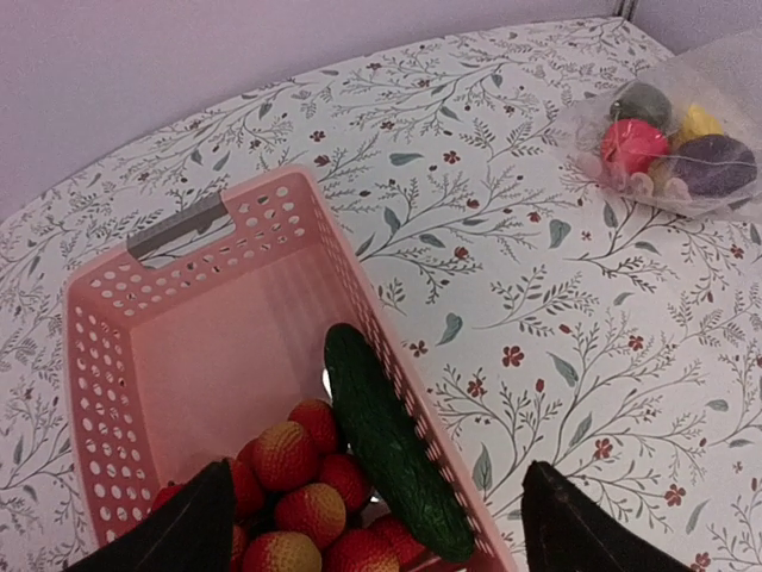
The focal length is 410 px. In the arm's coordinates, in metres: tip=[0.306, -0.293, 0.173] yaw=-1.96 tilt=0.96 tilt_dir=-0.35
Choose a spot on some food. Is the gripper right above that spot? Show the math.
Food: at (313, 511)
Where the gripper would land: (394, 488)
Offset right in the image ≈ -0.040 m
Offset up in the image ≈ -0.013 m
Image right, in the arm's axes = (cos(yaw), sin(yaw)) = (cos(-1.96), sin(-1.96)) = (-0.379, -0.925)
Image up, in the arm's axes = (-sin(yaw), cos(yaw)) = (0.925, -0.379)
Move = offset right * image right + offset up * image up = -0.040 * (-0.379, -0.925) + (-0.013) * (0.925, -0.379) = (0.003, 0.042) m
Goal = tip + move = (0.306, -0.293) + (0.003, 0.042) = (0.309, -0.251) m
Length of the move = sqrt(0.003^2 + 0.042^2) = 0.042 m
Lined up (within 0.02 m)? 0.042 >= 0.02, so no
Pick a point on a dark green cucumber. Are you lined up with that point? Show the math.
Dark green cucumber: at (376, 423)
Where the gripper would land: (394, 488)
Offset right in the image ≈ -0.009 m
Offset up in the image ≈ 0.036 m
Image right, in the arm's axes = (cos(yaw), sin(yaw)) = (cos(-1.96), sin(-1.96)) = (-0.379, -0.925)
Image up, in the arm's axes = (-sin(yaw), cos(yaw)) = (0.925, -0.379)
Move = offset right * image right + offset up * image up = -0.009 * (-0.379, -0.925) + 0.036 * (0.925, -0.379) = (0.037, -0.005) m
Goal = tip + move = (0.306, -0.293) + (0.037, -0.005) = (0.343, -0.298) m
Length of the move = sqrt(0.037^2 + (-0.005)^2) = 0.037 m
Lined up (within 0.02 m)? 0.037 >= 0.02, so no
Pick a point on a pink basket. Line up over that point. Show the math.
Pink basket: at (194, 352)
Where the gripper would land: (394, 488)
Offset right in the image ≈ -0.157 m
Offset up in the image ≈ 0.096 m
Image right, in the arm's axes = (cos(yaw), sin(yaw)) = (cos(-1.96), sin(-1.96)) = (-0.379, -0.925)
Image up, in the arm's axes = (-sin(yaw), cos(yaw)) = (0.925, -0.379)
Move = offset right * image right + offset up * image up = -0.157 * (-0.379, -0.925) + 0.096 * (0.925, -0.379) = (0.148, 0.109) m
Goal = tip + move = (0.306, -0.293) + (0.148, 0.109) = (0.454, -0.184) m
Length of the move = sqrt(0.148^2 + 0.109^2) = 0.184 m
Already lined up (within 0.02 m)? 0.184 >= 0.02, so no
